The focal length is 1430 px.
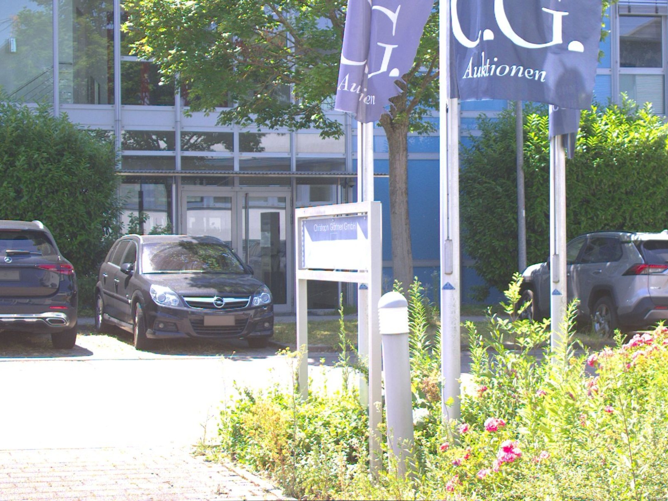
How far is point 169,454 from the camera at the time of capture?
33.4ft

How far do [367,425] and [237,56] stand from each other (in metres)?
13.5

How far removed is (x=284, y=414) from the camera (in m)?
8.33

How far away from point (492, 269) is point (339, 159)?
5.12 meters

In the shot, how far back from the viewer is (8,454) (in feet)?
32.9

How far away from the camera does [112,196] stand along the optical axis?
24.2m

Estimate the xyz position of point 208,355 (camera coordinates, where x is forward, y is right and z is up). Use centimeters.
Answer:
(1765, -154, -129)

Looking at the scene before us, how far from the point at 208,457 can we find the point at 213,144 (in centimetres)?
2110

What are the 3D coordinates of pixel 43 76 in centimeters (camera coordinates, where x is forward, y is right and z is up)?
(2923, -594, 354)

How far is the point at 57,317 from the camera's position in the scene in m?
17.4

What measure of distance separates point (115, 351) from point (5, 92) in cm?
1064

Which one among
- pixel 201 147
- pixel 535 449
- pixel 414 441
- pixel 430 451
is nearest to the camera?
pixel 535 449

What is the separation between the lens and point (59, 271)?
17498 millimetres

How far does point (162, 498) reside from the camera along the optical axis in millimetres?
8289

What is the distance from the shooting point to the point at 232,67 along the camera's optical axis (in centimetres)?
2072

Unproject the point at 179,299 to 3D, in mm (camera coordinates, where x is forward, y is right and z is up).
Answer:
(17916, -1931, -603)

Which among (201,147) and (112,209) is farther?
(201,147)

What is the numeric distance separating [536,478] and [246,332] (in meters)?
12.3

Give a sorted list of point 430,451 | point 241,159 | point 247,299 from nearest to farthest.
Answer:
point 430,451 → point 247,299 → point 241,159

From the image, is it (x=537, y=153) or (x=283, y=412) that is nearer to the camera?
(x=283, y=412)

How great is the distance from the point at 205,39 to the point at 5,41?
846cm

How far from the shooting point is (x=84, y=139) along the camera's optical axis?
79.0 feet

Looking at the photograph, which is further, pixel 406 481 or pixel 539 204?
pixel 539 204
